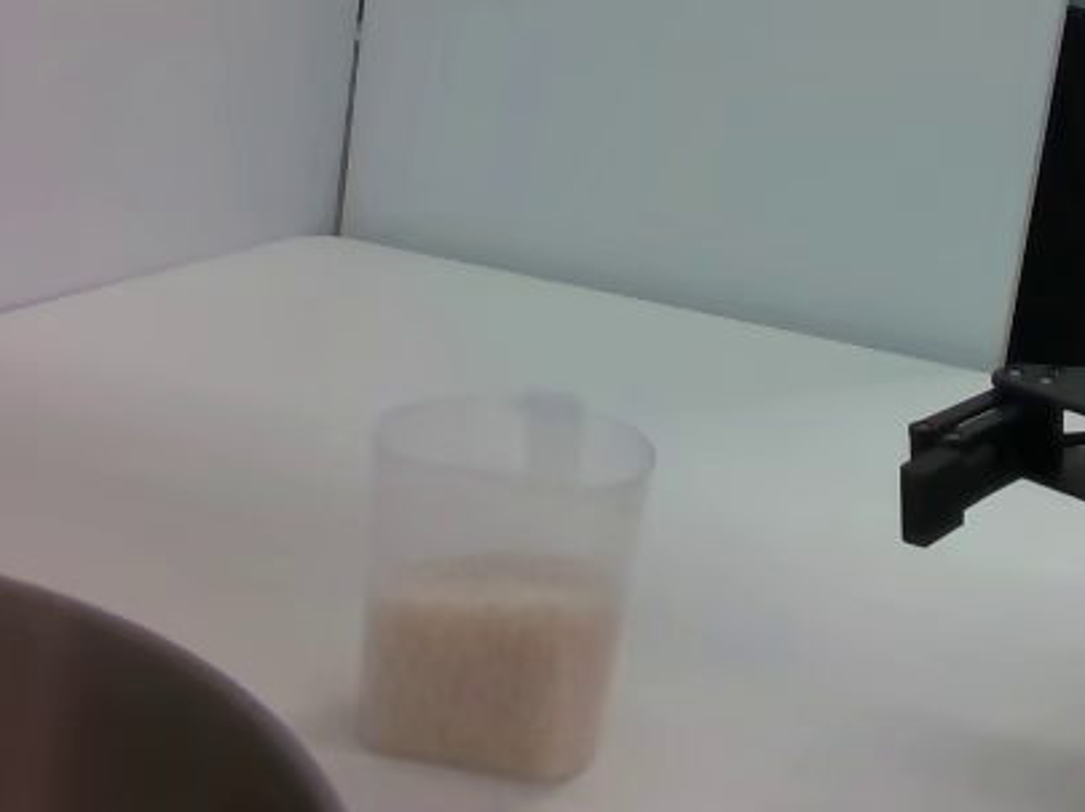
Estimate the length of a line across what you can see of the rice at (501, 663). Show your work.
Actual span ≈ 5.8 cm
Endpoints: (368, 651), (606, 674)
Apparent span = √((606 − 368)² + (674 − 651)²) = 239 px
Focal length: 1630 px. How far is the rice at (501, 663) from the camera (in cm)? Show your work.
Distance = focal length × actual span / apparent span = 1630 × 5.8 / 239 = 39.6 cm
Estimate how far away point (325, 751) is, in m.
0.400
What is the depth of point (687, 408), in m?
0.722
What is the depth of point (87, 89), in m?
0.741
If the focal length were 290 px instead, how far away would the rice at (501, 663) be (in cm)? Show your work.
Distance = focal length × actual span / apparent span = 290 × 5.8 / 239 = 7.0 cm
